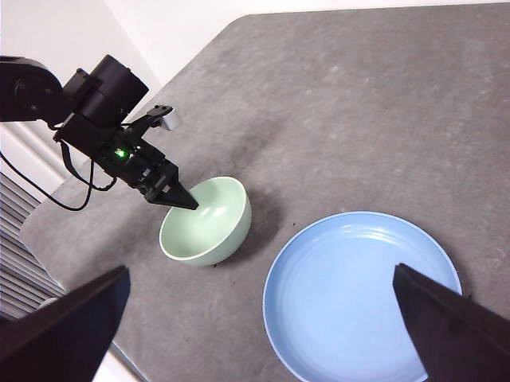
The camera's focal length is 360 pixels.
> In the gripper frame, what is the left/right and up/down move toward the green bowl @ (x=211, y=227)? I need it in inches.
Aligning the claw with the green bowl @ (x=211, y=227) in the gripper's frame takes 2.9 in to the left and 6.7 in down.
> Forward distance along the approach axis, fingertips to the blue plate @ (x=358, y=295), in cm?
Around 21.8 cm forward.
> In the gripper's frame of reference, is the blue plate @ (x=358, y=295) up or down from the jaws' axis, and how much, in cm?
The TCP, moving up or down in the gripper's frame to center on the blue plate @ (x=358, y=295), needs to go 17.6 cm down.
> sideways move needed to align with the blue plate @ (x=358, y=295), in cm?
Roughly 10.5 cm to the right for the blue plate @ (x=358, y=295).
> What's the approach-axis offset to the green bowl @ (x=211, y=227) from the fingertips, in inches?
That'd be 14.4 in.
